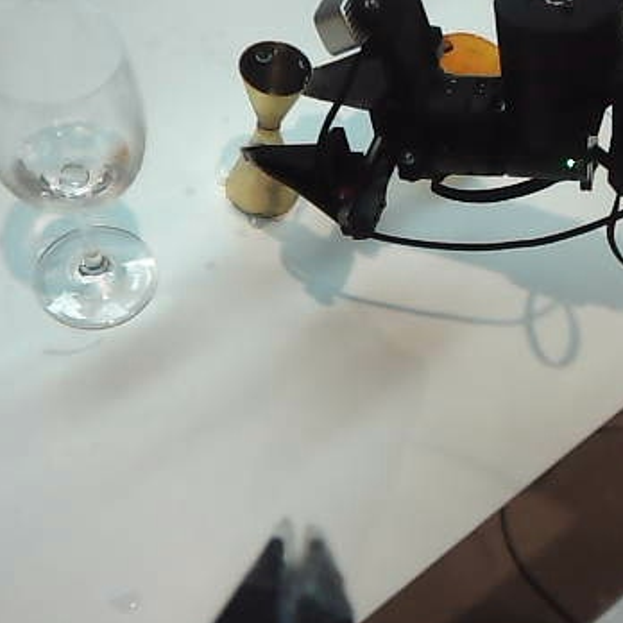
### How far is it from the fingertips to the jigger at (265, 131) in centimetres?
44.7 cm

